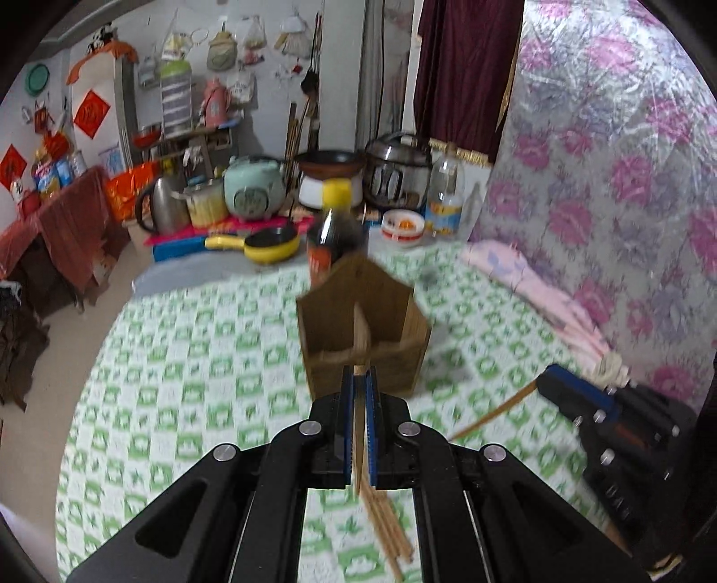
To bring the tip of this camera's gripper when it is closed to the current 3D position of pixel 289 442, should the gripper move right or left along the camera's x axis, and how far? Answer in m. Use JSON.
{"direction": "left", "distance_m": 0.019}

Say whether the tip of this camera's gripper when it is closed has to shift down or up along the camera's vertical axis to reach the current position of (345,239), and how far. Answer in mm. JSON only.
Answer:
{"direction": "up", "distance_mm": 108}

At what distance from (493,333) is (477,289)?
0.461ft

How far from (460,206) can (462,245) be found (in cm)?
11.2

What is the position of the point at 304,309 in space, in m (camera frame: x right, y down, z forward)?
(-0.063, 0.004, 0.311)

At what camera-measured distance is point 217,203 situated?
82.4 centimetres

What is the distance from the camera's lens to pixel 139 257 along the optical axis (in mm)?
1501

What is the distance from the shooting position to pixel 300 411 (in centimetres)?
35.5

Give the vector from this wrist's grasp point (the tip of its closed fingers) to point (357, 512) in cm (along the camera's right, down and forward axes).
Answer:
(-0.3, 19.9, 11.8)

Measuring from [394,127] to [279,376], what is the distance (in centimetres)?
185.8

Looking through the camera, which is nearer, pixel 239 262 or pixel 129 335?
pixel 129 335

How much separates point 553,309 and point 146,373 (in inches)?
32.20

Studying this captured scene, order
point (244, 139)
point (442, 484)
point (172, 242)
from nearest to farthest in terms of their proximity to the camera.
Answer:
point (442, 484)
point (172, 242)
point (244, 139)

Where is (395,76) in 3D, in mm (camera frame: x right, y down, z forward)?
(246, -1560, 1392)

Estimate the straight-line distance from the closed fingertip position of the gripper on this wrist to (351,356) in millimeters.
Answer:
165

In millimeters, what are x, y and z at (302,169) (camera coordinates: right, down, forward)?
(-185, -437, 796)

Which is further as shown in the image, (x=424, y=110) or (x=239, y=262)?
(x=424, y=110)

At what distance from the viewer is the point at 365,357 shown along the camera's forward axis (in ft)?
0.985

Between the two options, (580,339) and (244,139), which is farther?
(244,139)

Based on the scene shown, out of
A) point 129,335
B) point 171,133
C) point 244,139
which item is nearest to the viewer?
point 129,335

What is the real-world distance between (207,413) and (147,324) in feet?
0.979

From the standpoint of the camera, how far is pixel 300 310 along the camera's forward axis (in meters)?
0.306

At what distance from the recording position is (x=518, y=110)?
1.517 ft

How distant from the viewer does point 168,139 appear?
133.4cm

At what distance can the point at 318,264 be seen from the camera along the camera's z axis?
312mm

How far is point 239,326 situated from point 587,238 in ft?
2.401

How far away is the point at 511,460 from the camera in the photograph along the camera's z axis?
0.187ft
